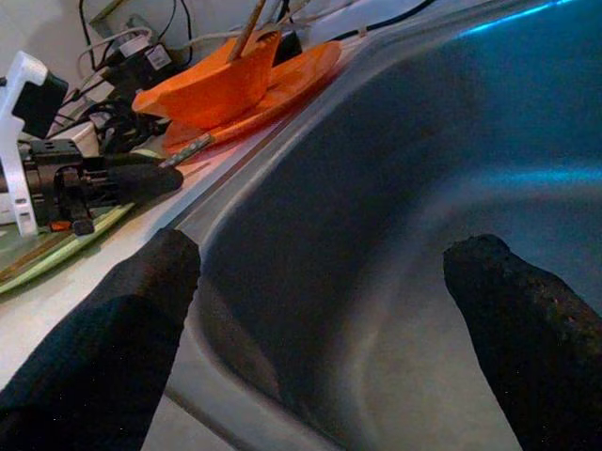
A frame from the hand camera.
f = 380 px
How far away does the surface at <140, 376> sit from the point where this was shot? Roughly 69 mm from the viewpoint.
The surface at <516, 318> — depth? It's roughly 73 mm from the lens.
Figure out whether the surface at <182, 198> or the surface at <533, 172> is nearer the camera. Closer: the surface at <182, 198>
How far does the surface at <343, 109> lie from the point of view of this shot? I'd estimate 331 mm.
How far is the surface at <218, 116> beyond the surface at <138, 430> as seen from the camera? Roughly 335 mm.
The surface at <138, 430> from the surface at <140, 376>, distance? Around 10 mm.
